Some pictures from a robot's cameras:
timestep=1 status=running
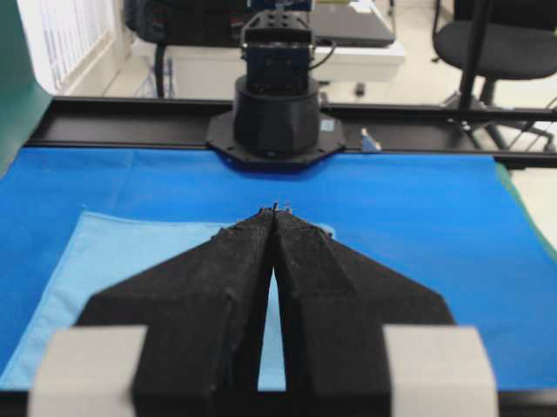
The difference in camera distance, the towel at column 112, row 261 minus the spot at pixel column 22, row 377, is 3.5 cm.
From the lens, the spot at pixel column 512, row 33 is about 222.5 cm away.
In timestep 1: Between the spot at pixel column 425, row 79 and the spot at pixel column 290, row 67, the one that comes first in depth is the spot at pixel column 290, row 67.
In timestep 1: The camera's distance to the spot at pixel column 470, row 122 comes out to 89.1 cm.
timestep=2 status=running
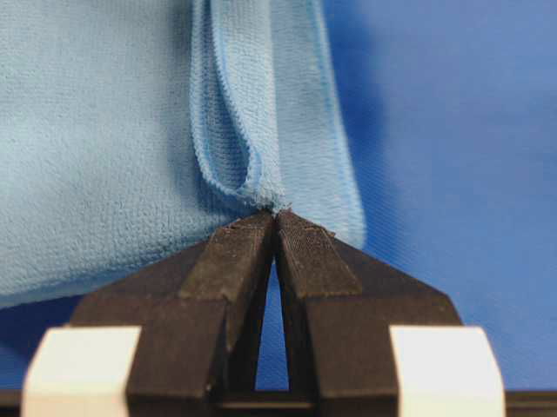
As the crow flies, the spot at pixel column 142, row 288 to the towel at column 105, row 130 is 11.3 cm.
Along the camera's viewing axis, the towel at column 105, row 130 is 19.5 cm out.
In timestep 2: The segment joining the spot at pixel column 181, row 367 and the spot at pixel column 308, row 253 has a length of 4.9 cm.
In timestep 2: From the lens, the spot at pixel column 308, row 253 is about 11.9 cm away.
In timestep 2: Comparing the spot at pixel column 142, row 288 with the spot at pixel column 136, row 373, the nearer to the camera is the spot at pixel column 136, row 373.
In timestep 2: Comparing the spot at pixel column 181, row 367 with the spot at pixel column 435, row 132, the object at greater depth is the spot at pixel column 435, row 132.
